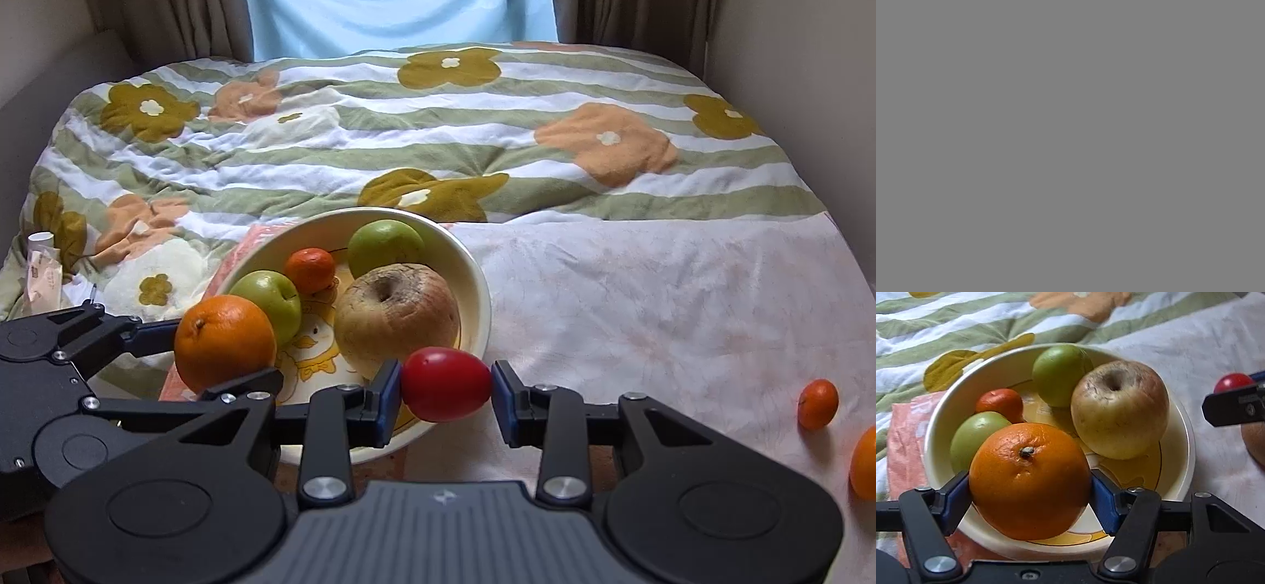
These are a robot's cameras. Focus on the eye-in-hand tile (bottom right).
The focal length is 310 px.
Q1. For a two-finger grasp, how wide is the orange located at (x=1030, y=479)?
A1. 2.1 in

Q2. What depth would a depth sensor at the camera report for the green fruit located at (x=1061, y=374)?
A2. 9.6 in

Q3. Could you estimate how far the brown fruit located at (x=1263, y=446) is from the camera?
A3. 8.0 in

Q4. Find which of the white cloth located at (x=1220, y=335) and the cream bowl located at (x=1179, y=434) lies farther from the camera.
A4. the white cloth

